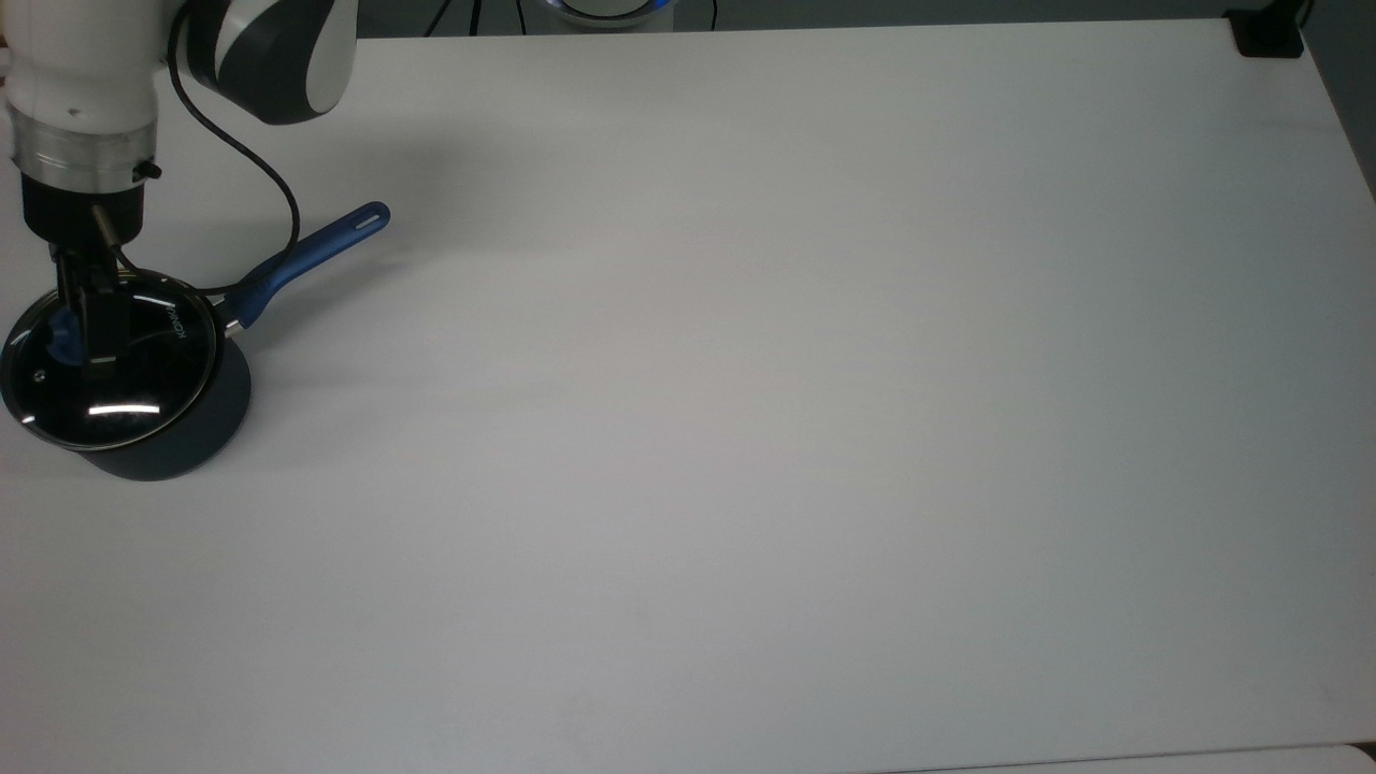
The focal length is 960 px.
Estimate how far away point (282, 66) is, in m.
0.635
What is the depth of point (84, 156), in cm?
62.0
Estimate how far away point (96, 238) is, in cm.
67.1
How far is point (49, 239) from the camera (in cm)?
66.5
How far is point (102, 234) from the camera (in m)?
0.673
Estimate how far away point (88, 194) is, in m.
0.673
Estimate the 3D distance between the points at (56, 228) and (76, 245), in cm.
1.7
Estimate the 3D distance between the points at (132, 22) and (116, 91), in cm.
4.9
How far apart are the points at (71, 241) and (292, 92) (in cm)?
18.9
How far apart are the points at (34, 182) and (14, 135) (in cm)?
3.9
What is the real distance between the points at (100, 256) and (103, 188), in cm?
6.3
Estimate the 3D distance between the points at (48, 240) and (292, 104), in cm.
19.5
